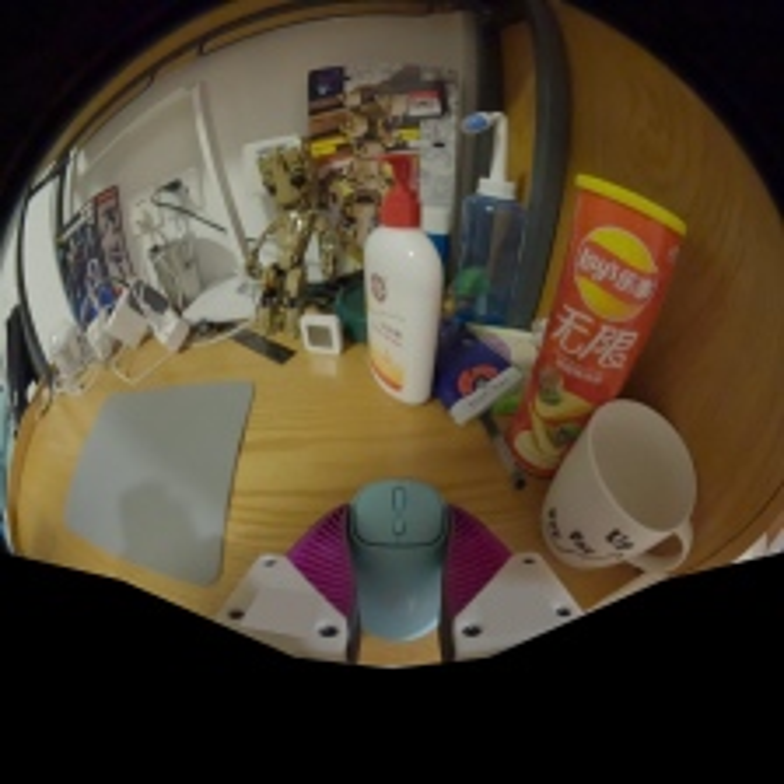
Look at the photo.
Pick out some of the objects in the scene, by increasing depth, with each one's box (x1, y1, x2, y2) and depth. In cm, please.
1. red chip canister: [508, 175, 686, 476], 10.2 cm
2. white mug: [542, 399, 696, 574], 16.9 cm
3. white pump bottle: [364, 154, 444, 406], 19.0 cm
4. black pen: [480, 410, 525, 490], 23.8 cm
5. gold robot figurine: [245, 144, 336, 336], 26.9 cm
6. small white square device: [301, 315, 343, 354], 31.9 cm
7. blue transparent bottle: [452, 112, 525, 326], 32.0 cm
8. white power adapter: [130, 280, 189, 354], 32.5 cm
9. gold robot figurine: [332, 154, 396, 266], 33.5 cm

